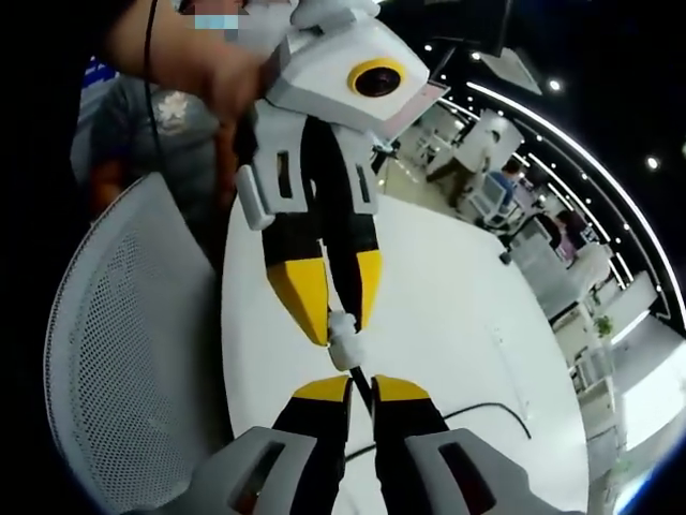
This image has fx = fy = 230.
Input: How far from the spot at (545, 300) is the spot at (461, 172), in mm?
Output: 2953
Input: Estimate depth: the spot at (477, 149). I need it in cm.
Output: 279.6
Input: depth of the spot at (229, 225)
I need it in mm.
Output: 350
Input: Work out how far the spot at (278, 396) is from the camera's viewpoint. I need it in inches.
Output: 9.0
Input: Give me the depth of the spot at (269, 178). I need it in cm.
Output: 9.4
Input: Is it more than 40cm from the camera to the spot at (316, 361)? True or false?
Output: false
